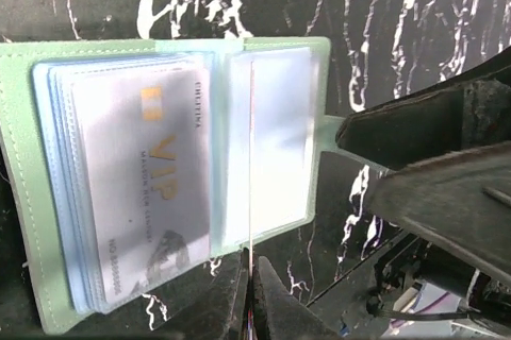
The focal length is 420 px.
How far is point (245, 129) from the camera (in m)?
0.188
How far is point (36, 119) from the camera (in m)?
0.127
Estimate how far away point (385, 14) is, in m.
0.259
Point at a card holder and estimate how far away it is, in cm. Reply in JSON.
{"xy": [98, 113], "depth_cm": 13.4}
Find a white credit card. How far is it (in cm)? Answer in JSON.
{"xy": [143, 115], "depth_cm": 14.7}
